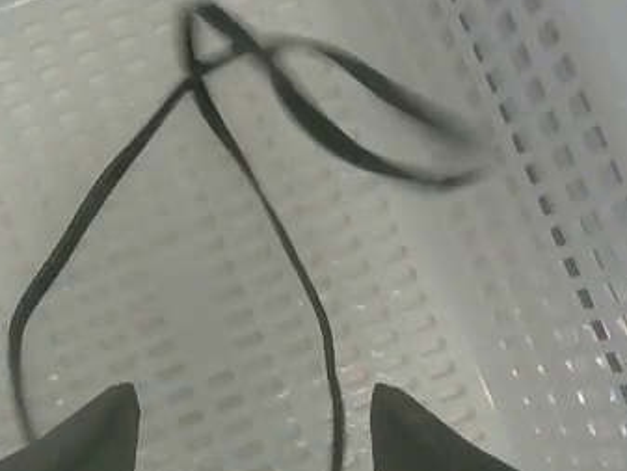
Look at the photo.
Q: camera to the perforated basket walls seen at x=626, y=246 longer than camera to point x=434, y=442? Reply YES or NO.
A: YES
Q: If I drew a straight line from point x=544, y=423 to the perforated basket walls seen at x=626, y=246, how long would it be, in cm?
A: about 10.0 centimeters
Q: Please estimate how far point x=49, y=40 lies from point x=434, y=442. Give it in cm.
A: about 27.1 centimeters
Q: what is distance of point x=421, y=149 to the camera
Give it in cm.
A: about 31.3 centimeters
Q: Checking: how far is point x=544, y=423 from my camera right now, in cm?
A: about 28.6 centimeters
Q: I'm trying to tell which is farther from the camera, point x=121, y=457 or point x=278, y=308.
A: point x=278, y=308
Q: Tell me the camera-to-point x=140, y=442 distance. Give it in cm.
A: about 29.0 centimeters
